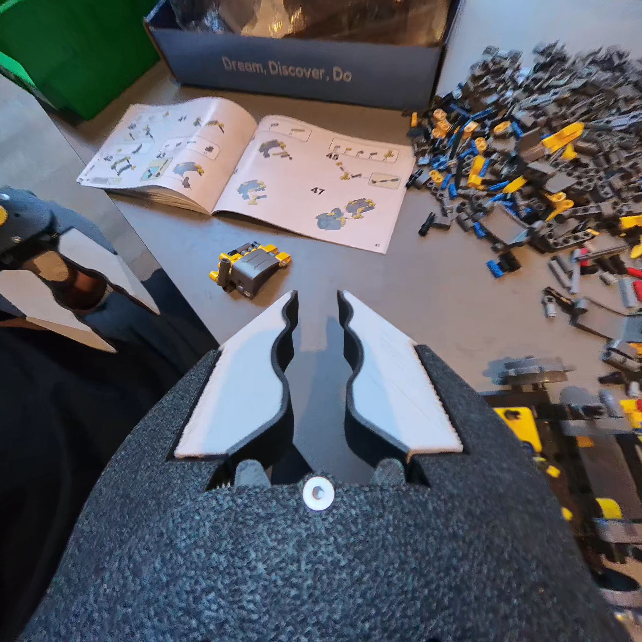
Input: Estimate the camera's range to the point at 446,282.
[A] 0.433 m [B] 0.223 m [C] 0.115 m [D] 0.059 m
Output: [B] 0.223 m
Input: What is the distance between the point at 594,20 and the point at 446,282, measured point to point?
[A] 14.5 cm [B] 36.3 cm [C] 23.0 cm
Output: [B] 36.3 cm
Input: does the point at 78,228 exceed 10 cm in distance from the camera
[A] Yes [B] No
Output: [A] Yes
